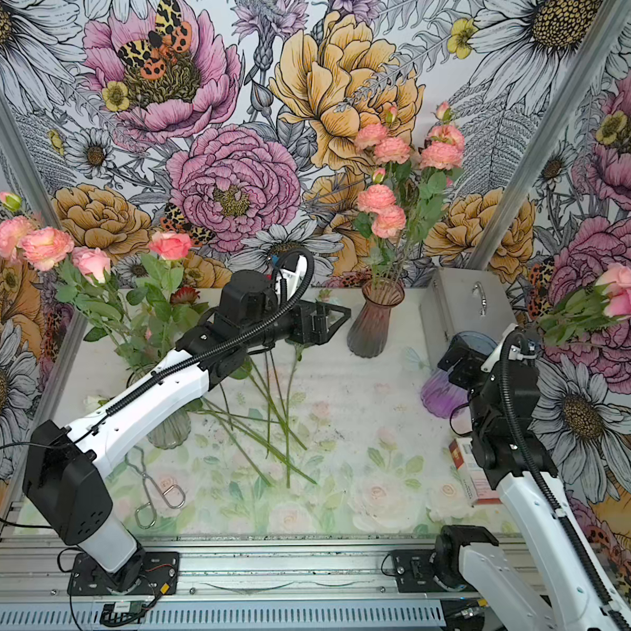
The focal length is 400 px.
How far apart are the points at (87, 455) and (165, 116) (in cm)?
75.6
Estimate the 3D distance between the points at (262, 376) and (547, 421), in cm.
67.3
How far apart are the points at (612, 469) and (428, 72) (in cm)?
86.0
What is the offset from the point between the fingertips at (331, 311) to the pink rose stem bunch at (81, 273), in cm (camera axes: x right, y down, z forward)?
-42.4, -6.0, -4.9
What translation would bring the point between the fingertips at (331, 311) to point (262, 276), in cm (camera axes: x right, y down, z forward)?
-12.5, -4.5, -13.2
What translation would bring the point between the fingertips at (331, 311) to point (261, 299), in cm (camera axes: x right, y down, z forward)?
-12.6, -1.1, -14.5
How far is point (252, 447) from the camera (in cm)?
91.8
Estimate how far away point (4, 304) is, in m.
0.900
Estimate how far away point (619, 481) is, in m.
0.745
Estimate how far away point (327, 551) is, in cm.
79.0
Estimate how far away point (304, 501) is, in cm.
84.1
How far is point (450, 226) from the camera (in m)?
1.105
